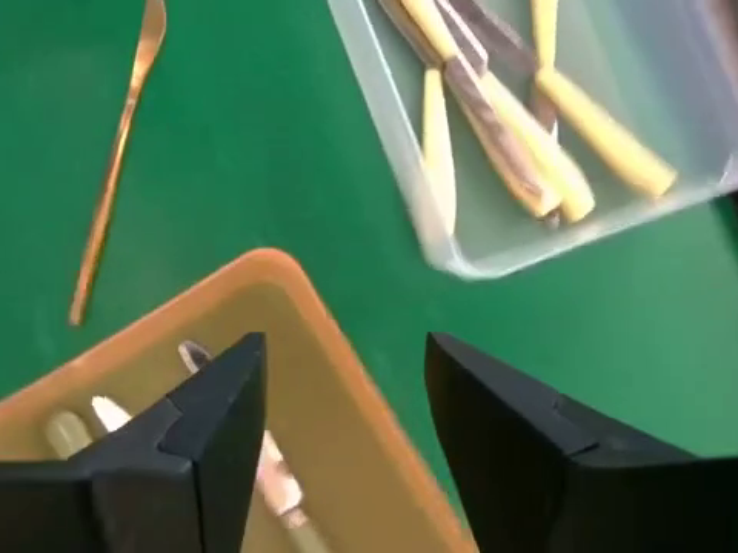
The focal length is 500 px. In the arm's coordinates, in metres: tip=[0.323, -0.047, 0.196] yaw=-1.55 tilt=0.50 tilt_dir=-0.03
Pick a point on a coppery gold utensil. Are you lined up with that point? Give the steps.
Coppery gold utensil: at (148, 33)
Spot straight below the gripper: (319, 353)
Error right in the picture: about -0.110 m
Error up in the picture: about 0.201 m
Picture right, in the arm's axes = (cos(yaw), sin(yaw)) = (cos(-1.55), sin(-1.55)) = (0.021, -1.000)
Picture up, in the arm's axes = (-sin(yaw), cos(yaw)) = (1.000, 0.021)
Move = error right * picture right + error up * picture up = -0.110 * (0.021, -1.000) + 0.201 * (1.000, 0.021) = (0.199, 0.114) m
Goal = tip + move = (0.323, -0.047) + (0.199, 0.114) = (0.522, 0.067) m
Distance to move = sqrt(0.199^2 + 0.114^2) = 0.229 m
Lined up (within 0.02 m)? 0.229 >= 0.02, so no
